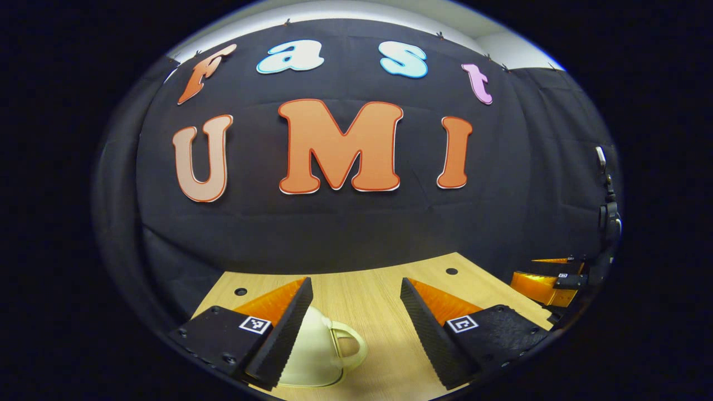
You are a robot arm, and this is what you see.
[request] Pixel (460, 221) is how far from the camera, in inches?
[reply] 23.7 in
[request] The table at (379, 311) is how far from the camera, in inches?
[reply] 15.9 in
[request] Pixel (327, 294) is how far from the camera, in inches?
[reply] 19.2 in
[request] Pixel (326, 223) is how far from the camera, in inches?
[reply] 19.7 in
